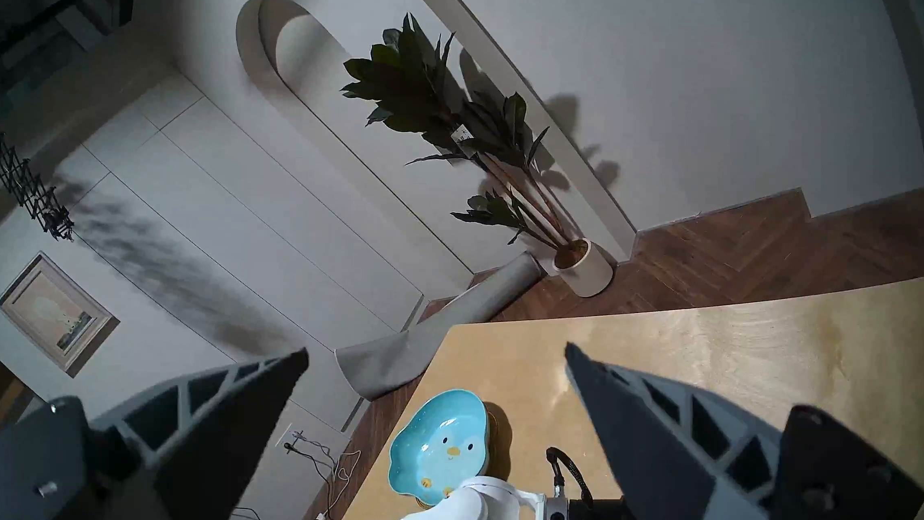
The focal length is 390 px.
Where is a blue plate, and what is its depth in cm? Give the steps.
Position in the image: (440, 451)
Endpoints: (388, 480), (487, 416)
Size in pixels = sqrt((487 - 388)**2 + (480 - 416)**2) = 118 px
Actual size ~ 22.6 cm
Distance = focal length * actual size / size in pixels = 390 * 22.6 / 118 = 74.7 cm
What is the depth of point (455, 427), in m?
0.78
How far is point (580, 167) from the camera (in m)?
1.78
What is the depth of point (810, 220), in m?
1.24
